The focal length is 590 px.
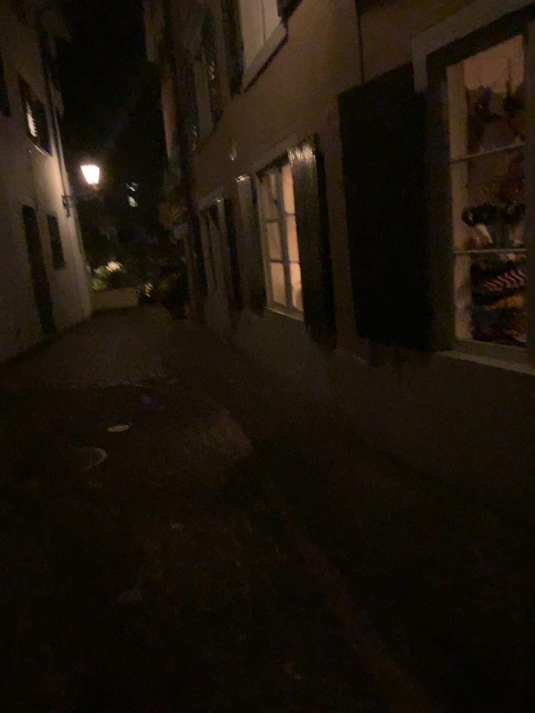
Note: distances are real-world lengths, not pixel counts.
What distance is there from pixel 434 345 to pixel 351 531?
1.12 meters

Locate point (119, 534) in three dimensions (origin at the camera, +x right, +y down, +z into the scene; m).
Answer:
(-0.83, 1.05, 3.35)

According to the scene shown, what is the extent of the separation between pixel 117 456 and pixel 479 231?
10.3ft

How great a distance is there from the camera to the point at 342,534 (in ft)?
9.98

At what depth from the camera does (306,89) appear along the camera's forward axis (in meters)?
4.41

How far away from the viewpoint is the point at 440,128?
3.12 meters

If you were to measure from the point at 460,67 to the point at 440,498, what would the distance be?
2.37 meters

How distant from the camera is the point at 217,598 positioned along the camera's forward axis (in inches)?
104

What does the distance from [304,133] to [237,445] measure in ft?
8.04

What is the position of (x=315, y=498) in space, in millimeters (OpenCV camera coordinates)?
(287, 885, 3508)

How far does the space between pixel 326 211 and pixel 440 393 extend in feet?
5.58

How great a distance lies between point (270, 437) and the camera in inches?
187

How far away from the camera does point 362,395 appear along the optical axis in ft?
13.9

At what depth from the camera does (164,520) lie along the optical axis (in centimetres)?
346

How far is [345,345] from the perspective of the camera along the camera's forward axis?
4301mm

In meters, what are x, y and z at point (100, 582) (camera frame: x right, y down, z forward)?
(-0.81, 1.14, 2.90)

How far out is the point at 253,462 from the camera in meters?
4.23

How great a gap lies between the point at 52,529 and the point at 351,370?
7.39 ft
